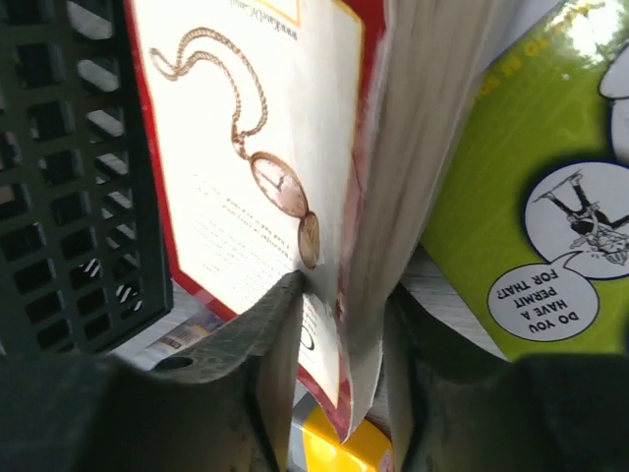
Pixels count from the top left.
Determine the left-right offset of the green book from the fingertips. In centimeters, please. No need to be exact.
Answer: 6 centimeters to the right
